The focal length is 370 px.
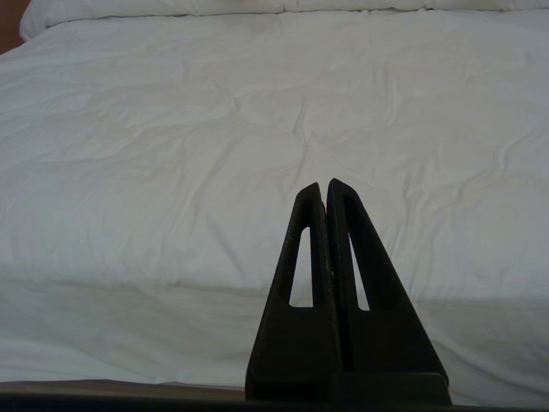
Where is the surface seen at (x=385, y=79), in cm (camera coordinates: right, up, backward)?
(23.0, 26.2, -75.7)

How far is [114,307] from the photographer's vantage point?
1.607 ft

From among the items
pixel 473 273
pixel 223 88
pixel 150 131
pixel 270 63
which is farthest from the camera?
pixel 270 63

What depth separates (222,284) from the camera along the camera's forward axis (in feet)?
1.437

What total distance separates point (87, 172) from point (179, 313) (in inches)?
10.18

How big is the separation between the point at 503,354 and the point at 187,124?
579mm

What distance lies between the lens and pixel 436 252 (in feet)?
1.408

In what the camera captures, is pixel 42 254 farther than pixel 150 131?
No

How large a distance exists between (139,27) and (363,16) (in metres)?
0.637

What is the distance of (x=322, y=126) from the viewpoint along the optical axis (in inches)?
24.81

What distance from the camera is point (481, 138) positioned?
57.8 cm

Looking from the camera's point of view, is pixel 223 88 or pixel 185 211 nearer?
pixel 185 211

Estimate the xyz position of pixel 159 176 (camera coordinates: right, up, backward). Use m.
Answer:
(-0.165, 0.042, -0.543)

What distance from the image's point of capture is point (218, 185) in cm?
52.1

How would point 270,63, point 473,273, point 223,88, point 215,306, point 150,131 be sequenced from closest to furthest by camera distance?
point 473,273, point 215,306, point 150,131, point 223,88, point 270,63

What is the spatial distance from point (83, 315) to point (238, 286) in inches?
9.23

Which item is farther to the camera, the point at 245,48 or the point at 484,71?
the point at 245,48

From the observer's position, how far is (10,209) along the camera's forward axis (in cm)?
51.9

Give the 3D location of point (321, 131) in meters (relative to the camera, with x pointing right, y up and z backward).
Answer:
(0.079, 0.124, -0.617)

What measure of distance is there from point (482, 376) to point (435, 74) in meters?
0.590

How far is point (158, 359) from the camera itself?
1.800 feet

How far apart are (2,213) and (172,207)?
9.32 inches

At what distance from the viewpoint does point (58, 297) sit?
1.617 ft
